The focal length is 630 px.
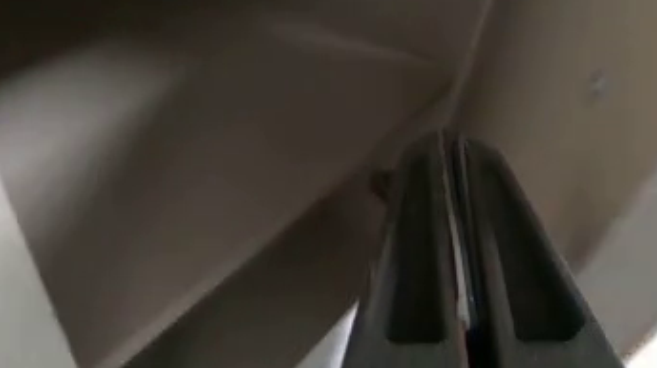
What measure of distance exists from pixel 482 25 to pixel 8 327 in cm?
38.4

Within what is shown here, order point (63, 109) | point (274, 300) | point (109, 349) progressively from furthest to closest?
1. point (274, 300)
2. point (63, 109)
3. point (109, 349)

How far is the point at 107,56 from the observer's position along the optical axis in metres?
0.507

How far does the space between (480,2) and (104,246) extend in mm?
324

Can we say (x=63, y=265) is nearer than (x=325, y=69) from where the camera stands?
Yes

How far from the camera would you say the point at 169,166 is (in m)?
0.437

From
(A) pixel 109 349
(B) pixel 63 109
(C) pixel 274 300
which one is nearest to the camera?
(A) pixel 109 349

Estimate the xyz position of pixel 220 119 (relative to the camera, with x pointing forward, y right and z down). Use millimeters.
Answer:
(474, -78, -48)

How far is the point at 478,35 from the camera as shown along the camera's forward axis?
0.492 meters

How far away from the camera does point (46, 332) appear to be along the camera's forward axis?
268 mm

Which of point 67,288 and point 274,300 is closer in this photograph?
point 67,288

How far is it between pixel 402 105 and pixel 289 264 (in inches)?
10.09

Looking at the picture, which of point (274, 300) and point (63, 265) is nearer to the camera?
point (63, 265)

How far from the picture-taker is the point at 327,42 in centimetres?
55.9

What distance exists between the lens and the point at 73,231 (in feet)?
1.285

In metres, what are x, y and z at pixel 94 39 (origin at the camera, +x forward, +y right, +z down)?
(0.517, -0.184, -0.116)

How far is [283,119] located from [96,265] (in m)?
0.176

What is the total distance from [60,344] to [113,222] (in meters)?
0.129

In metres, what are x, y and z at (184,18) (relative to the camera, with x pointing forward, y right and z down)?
(0.555, -0.123, -0.144)

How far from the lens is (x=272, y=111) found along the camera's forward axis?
1.601ft

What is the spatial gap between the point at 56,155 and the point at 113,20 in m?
0.159

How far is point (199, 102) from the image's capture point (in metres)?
0.484

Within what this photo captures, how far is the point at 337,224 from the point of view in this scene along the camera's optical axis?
0.723 meters
